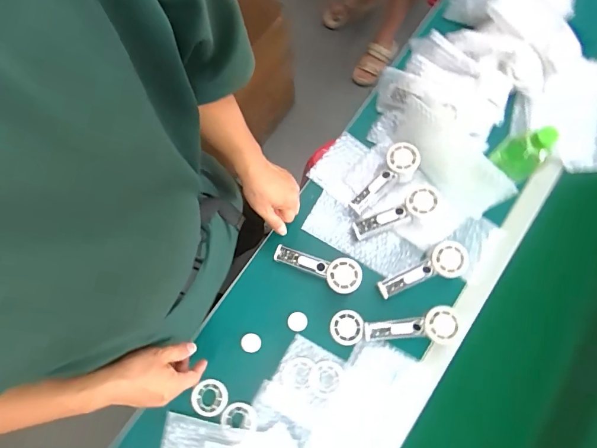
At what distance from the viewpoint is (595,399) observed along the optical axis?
0.734 metres

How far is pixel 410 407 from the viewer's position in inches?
24.51

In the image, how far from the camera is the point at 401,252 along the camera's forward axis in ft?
2.244

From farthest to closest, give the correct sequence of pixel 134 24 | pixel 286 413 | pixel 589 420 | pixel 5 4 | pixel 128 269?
1. pixel 589 420
2. pixel 286 413
3. pixel 128 269
4. pixel 134 24
5. pixel 5 4

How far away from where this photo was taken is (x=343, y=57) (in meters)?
1.602

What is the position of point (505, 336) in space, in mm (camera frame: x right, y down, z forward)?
(469, 254, 852)

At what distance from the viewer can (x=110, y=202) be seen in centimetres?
27.2

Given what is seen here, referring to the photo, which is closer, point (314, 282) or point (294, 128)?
point (314, 282)

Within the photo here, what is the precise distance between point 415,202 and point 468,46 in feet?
1.051

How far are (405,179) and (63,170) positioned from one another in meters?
0.584

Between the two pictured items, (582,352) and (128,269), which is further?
(582,352)

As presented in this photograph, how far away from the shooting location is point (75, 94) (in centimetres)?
22.6

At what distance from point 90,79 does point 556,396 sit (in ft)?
3.152

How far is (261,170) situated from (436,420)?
0.704 metres

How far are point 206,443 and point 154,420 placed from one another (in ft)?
0.561

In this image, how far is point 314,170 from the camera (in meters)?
0.730

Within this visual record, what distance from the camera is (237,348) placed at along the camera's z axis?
653 mm

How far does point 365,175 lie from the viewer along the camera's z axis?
72.0 centimetres

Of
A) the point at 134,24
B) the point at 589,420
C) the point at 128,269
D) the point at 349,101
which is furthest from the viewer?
the point at 349,101

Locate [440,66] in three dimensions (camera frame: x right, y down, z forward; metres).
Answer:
(0.273, -0.303, 0.721)

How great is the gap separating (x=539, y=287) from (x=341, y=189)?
49.8 centimetres

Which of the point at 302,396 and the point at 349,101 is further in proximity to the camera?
the point at 349,101

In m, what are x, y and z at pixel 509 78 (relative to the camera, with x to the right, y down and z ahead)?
(0.398, -0.274, 0.709)
